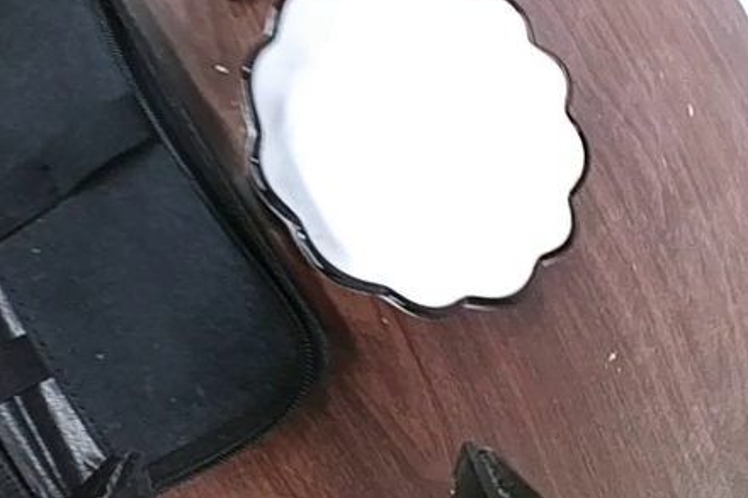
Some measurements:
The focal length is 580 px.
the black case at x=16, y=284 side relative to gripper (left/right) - left
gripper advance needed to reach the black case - 8.9 centimeters
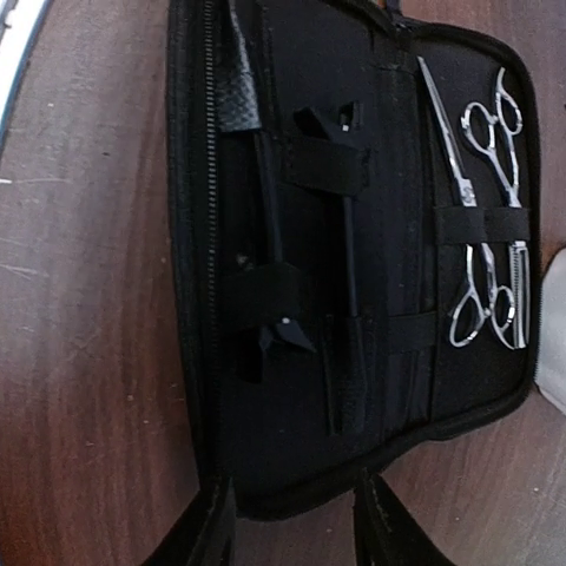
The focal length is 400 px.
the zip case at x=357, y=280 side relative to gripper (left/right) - right
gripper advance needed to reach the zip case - 8.5 centimeters
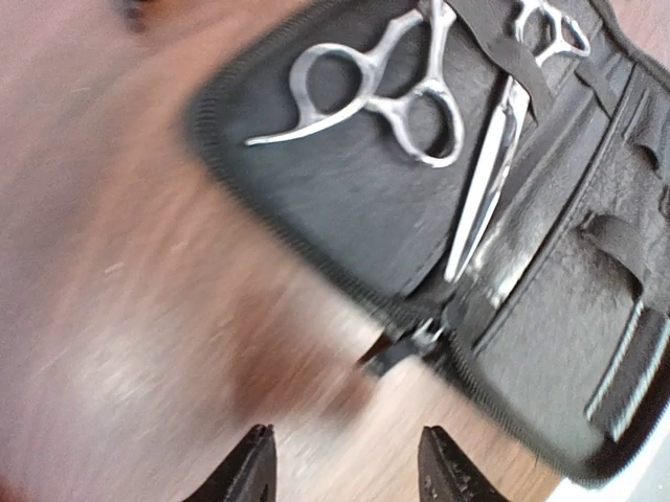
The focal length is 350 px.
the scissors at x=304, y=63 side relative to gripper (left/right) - left
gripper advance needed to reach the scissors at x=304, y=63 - 4.7 centimeters
